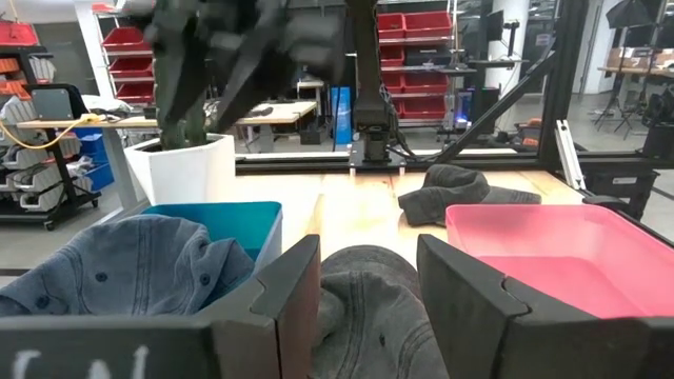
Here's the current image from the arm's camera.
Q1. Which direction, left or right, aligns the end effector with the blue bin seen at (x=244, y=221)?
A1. left

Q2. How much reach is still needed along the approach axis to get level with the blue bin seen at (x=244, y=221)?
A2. 32.3 centimeters

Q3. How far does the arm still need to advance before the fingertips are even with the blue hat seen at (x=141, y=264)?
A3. 18.0 centimeters

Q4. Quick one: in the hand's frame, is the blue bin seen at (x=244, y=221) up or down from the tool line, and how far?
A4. down 13.8 centimeters

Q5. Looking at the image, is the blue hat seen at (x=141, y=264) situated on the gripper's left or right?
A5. left

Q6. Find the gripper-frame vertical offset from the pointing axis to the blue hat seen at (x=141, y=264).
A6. down 11.7 centimeters

